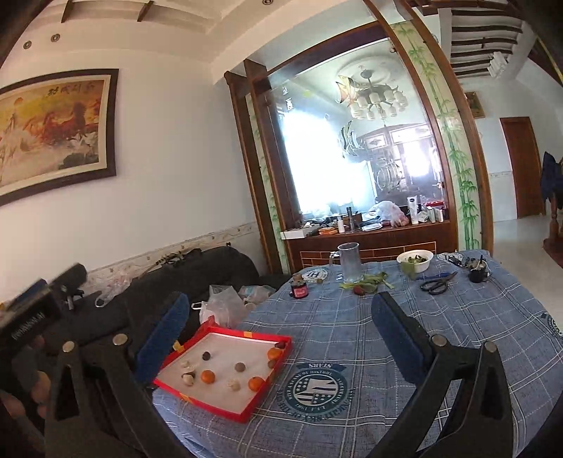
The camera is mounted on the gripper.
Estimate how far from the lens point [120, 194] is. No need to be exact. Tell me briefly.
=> The estimated depth of point [120, 194] from the camera is 46 in.
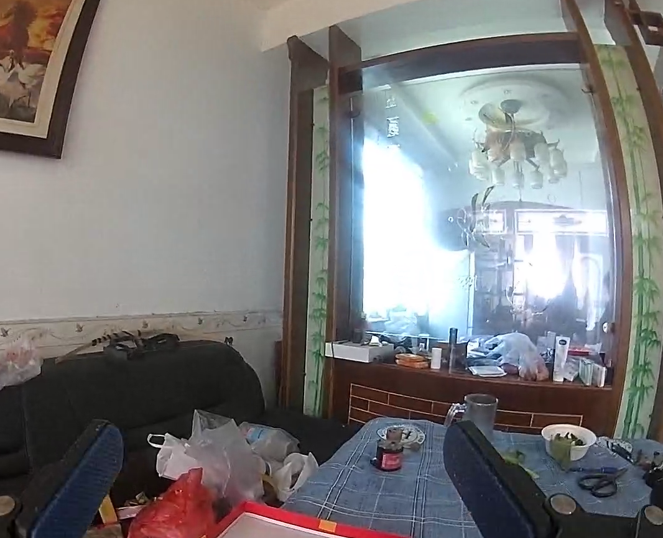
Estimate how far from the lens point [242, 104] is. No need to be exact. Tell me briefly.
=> The estimated depth of point [242, 104] from the camera is 73 in.
